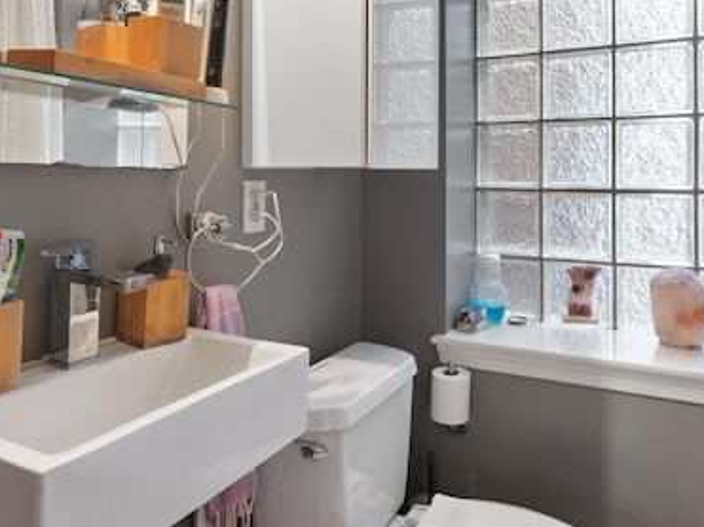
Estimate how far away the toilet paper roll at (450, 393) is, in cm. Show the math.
Endpoints: (451, 365), (449, 428)
Real span ≈ 15.6 cm
Apparent span = sqrt((451 - 449)^2 + (428 - 365)^2) = 63 px
Focal length ≈ 550 px
Depth = focal length * real span / apparent span = 550 * 15.6 / 63 = 136.2 cm
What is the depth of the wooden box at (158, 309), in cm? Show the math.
Endpoints: (171, 269), (171, 342)
Real span ≈ 12.6 cm
Apparent span = 342 - 269 = 73 px
Depth = focal length * real span / apparent span = 550 * 12.6 / 73 = 94.9 cm
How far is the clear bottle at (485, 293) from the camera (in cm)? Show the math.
Endpoints: (489, 252), (489, 326)
Real span ≈ 21.4 cm
Apparent span = 326 - 252 = 74 px
Depth = focal length * real span / apparent span = 550 * 21.4 / 74 = 159.1 cm
